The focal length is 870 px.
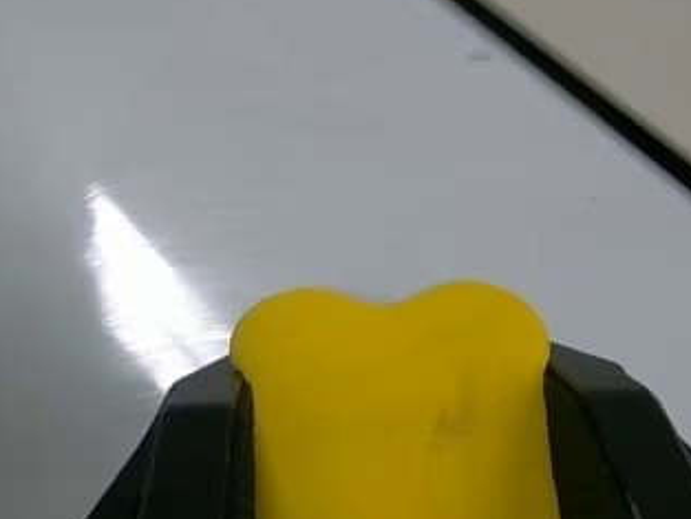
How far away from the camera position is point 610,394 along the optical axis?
87 mm

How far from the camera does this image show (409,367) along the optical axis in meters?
0.092

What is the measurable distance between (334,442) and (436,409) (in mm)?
11

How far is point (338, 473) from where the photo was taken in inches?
3.38

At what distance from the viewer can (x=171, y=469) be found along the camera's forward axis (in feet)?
0.245

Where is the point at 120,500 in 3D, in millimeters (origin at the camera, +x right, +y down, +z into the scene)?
(-20, 21, 74)

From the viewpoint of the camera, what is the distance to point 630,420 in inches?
3.20

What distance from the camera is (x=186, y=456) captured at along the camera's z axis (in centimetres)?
7.6

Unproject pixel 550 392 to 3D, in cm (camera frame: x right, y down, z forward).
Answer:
(2.1, 1.4, 9.1)

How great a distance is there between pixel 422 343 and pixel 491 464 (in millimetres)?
15

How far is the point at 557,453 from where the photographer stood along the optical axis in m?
0.086

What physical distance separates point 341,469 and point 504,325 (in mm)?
26

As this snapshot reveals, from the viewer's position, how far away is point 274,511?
0.276 ft

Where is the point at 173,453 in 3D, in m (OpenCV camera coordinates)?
(-0.015, 0.017, 0.077)

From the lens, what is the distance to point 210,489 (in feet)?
0.234
